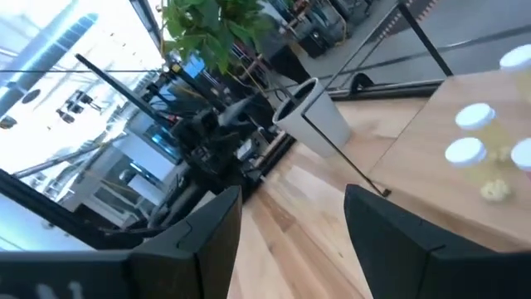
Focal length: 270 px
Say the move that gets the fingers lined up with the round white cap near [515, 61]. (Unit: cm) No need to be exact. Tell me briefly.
21 centimetres to the right and 5 centimetres up.
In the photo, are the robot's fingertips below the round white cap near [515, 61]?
Yes.
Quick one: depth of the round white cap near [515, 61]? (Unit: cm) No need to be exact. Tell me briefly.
Maybe 24 centimetres.
